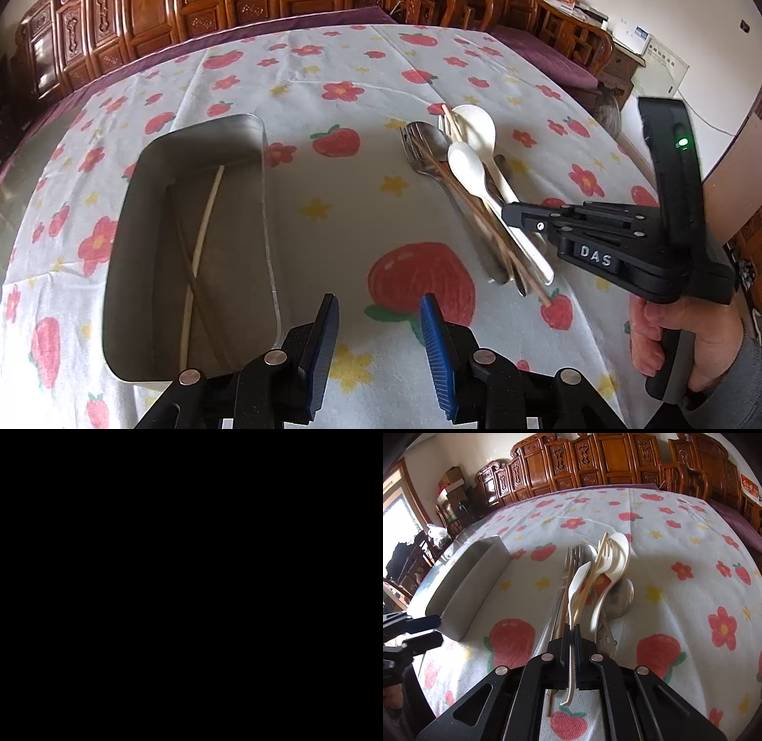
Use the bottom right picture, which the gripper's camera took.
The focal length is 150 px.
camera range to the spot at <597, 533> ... 25.0 cm
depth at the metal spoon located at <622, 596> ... 14.6 cm
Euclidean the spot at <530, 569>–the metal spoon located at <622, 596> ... 15.4 cm
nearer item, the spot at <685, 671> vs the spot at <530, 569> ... the spot at <685, 671>
